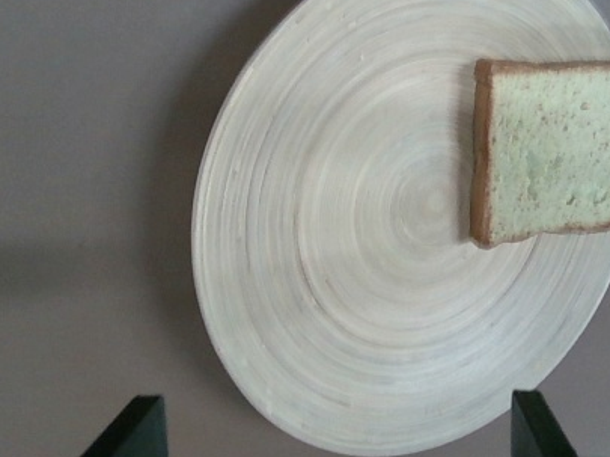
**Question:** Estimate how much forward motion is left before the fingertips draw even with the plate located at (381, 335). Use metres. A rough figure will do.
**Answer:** ~0.20 metres.

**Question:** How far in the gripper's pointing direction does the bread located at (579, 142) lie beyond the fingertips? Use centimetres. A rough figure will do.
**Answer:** ~21 centimetres.

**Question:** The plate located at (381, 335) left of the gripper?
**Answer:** Nope.

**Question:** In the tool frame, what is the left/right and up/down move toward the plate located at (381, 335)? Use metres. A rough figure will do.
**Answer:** 0.01 metres right, 0.05 metres down.

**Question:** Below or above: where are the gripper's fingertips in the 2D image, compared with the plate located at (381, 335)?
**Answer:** Below.

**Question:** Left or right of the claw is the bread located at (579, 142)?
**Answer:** Right.

